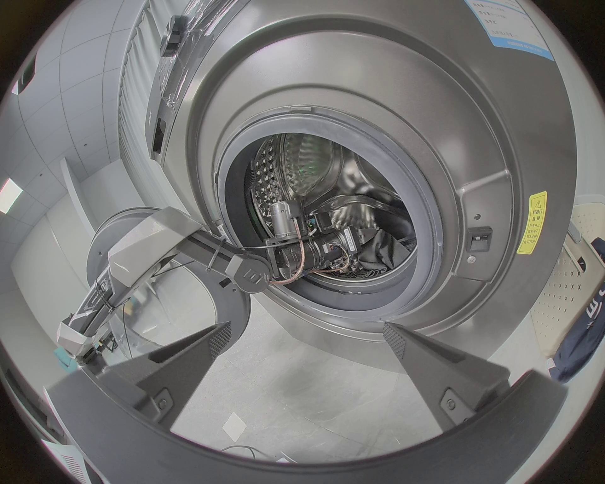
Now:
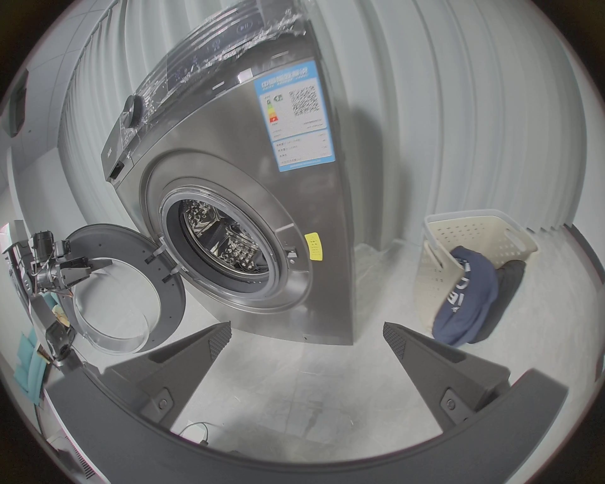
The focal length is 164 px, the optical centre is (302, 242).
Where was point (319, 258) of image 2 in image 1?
[530, 250]
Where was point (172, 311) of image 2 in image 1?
[232, 323]
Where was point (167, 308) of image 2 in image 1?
[226, 319]
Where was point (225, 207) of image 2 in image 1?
[352, 132]
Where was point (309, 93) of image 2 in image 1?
out of view
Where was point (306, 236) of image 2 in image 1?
[531, 199]
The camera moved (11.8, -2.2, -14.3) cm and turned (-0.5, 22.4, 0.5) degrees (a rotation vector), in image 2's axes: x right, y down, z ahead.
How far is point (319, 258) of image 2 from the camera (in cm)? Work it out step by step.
Same point in image 1: (530, 250)
Lens distortion: too large to triangulate
Depth ~ 26.6 cm
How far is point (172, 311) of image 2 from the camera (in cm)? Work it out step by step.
Same point in image 1: (232, 323)
Lens distortion: too large to triangulate
Depth ~ 41.8 cm
